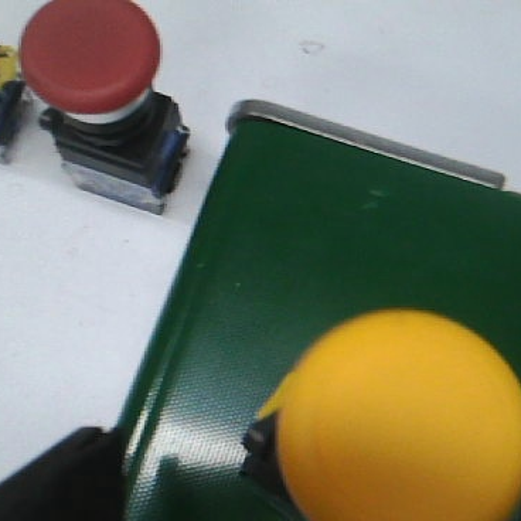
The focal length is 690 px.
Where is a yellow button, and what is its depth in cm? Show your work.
Position in the image: (407, 438)
Endpoints: (299, 362), (507, 519)
Span in pixels = √((507 − 299)² + (519 − 362)²) = 261 px
Real span ≈ 4.0 cm
Distance = focal length × real span ÷ span in pixels = 690 × 4.0 ÷ 261 = 10.6 cm
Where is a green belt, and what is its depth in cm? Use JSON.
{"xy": [463, 283], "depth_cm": 19.0}
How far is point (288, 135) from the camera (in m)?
0.196
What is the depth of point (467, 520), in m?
0.104
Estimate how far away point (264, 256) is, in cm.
18.8
